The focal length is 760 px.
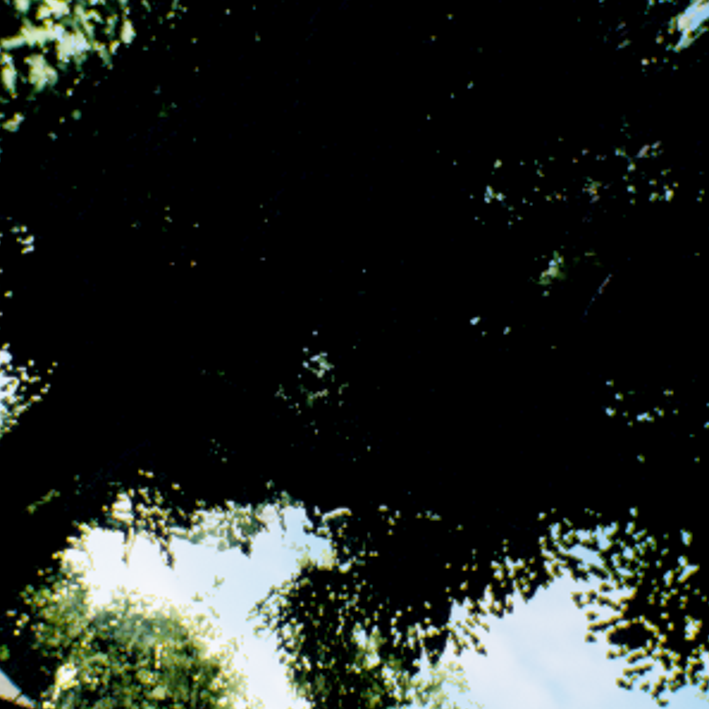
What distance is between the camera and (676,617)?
58.3 ft

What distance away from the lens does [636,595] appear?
18.5 meters

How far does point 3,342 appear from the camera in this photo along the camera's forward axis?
1952 cm

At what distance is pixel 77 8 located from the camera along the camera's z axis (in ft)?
37.9

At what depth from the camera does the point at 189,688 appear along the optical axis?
70.4 metres

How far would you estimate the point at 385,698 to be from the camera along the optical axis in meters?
38.4

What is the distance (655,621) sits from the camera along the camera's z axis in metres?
17.9
